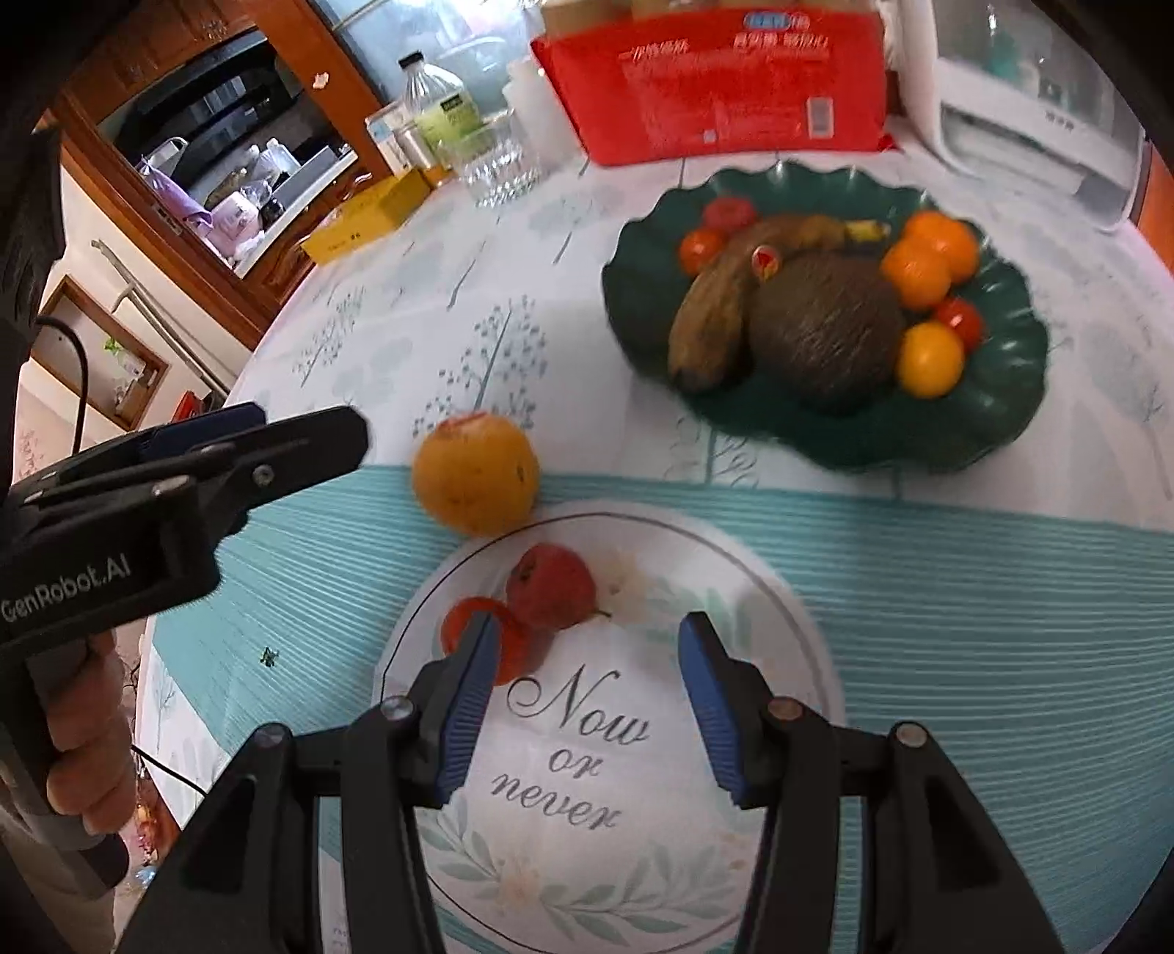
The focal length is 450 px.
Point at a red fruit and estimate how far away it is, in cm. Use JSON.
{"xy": [548, 588], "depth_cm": 15.5}
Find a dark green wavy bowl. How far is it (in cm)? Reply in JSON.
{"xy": [931, 432], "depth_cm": 13.9}
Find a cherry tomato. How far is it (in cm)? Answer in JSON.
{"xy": [703, 246], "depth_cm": 20.6}
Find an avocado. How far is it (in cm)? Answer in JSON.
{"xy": [829, 319], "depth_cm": 13.1}
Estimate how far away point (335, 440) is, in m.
0.11
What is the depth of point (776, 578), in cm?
15.5
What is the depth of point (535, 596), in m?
0.16
